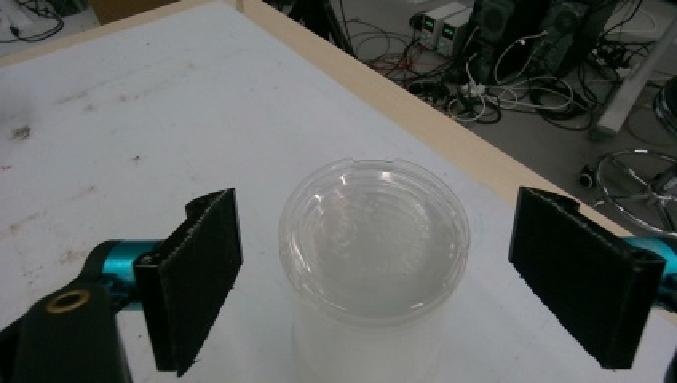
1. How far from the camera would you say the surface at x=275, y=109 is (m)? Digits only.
0.411
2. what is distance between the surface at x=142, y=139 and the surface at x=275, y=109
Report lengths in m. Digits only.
0.151
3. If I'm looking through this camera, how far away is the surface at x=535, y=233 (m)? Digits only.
0.091
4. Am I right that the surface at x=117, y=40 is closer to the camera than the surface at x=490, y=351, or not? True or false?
False
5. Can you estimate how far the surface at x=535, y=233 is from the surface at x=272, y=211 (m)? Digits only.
0.254
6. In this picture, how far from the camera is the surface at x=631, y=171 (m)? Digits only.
1.023
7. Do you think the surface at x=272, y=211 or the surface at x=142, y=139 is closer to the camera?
surface at x=272, y=211
